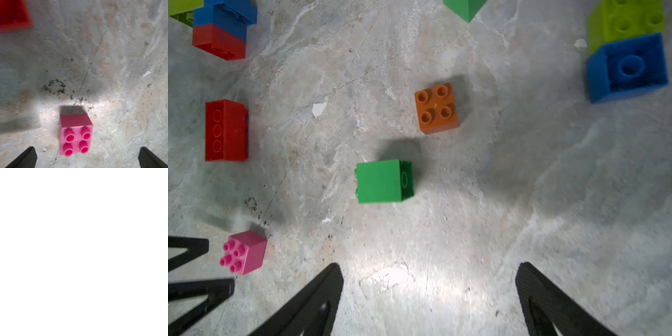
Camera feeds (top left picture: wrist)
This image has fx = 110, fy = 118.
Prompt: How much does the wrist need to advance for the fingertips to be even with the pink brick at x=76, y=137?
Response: The pink brick at x=76, y=137: 1.4 cm.

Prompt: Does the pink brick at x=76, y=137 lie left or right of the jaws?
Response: Left, judging by the image.

